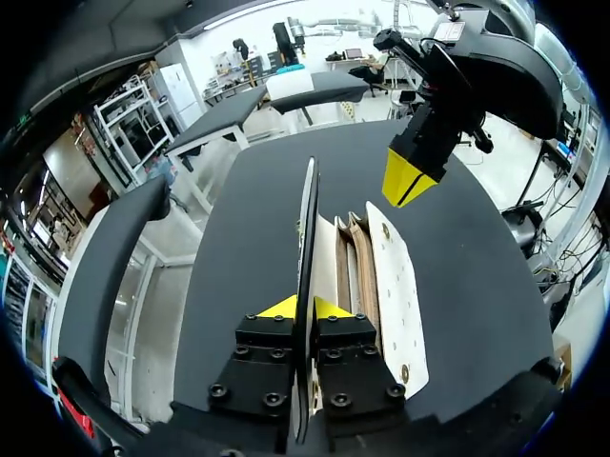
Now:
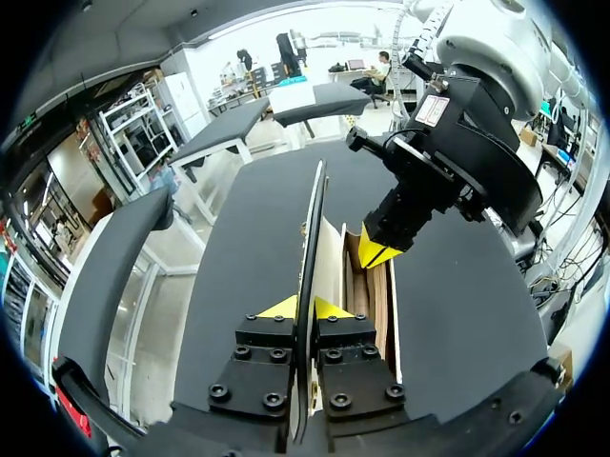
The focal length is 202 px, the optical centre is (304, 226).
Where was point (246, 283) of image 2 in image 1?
[246, 268]
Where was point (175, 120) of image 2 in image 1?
[171, 111]
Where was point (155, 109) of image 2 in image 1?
[151, 101]
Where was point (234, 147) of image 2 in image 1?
[231, 134]
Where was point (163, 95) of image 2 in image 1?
[158, 87]
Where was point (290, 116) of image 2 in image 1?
[288, 103]
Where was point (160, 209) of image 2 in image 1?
[156, 199]
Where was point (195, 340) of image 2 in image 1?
[194, 330]
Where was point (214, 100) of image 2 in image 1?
[210, 90]
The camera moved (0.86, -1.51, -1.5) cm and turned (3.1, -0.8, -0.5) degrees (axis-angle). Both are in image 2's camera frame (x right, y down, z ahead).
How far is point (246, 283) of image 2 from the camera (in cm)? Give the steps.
Same point in image 1: (246, 268)
Lens distortion: small
With the camera's turn undone = (246, 268) rotated by (-3.1, 0.8, 0.5) degrees = (248, 279)
Parallax in y = 279 - 283 = -4 px, too small to triangulate
Estimated depth: about 37.9 cm
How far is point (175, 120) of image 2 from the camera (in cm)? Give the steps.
Same point in image 1: (171, 111)
Lens distortion: too large to triangulate
Estimated depth: about 327.2 cm
